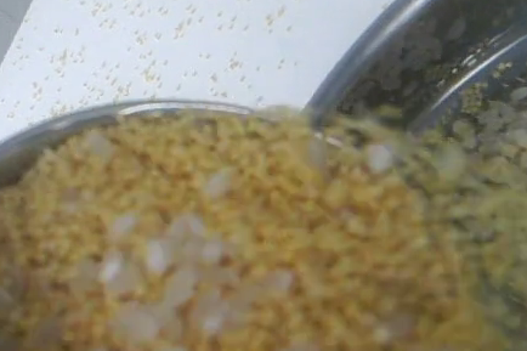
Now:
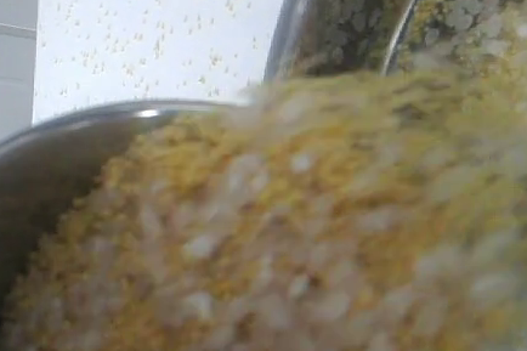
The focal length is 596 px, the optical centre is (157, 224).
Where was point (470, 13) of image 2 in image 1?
[503, 119]
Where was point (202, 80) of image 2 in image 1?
[213, 78]
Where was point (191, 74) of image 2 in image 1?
[204, 68]
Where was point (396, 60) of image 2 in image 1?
[420, 132]
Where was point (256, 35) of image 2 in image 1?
[285, 58]
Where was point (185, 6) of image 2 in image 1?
[223, 2]
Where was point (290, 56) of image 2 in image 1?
[348, 86]
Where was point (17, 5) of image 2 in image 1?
out of view
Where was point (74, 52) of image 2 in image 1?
out of view
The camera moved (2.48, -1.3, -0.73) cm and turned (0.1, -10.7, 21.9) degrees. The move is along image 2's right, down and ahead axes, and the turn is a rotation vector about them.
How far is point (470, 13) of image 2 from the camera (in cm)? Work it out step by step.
Match in image 1: (503, 119)
Lens distortion: small
Without the rotation = (503, 119) rotated by (-0.1, 10.7, -21.9) degrees = (592, -54)
Disparity in x = 592 - 470 = 122 px
Pixels from centre = 592 - 157 = 435 px
Depth = (focal length * move right - pixels from centre * move ahead) / disparity = (596 * 2.48 - 435 * (-0.73)) / 122 = (1478.08 - (-317.55)) / 122 = 1795.63 / 122 = 14.7 cm
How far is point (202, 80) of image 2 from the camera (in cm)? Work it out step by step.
Match in image 1: (213, 78)
Lens distortion: small
Without the rotation = (213, 78) rotated by (-0.1, 10.7, -21.9) degrees = (265, 43)
Disparity in x = 265 - 202 = 63 px
Pixels from centre = 265 - 157 = 108 px
Depth = (focal length * move right - pixels from centre * move ahead) / disparity = (596 * 2.48 - 108 * (-0.73)) / 63 = (1478.08 - (-78.84)) / 63 = 1556.92 / 63 = 24.7 cm
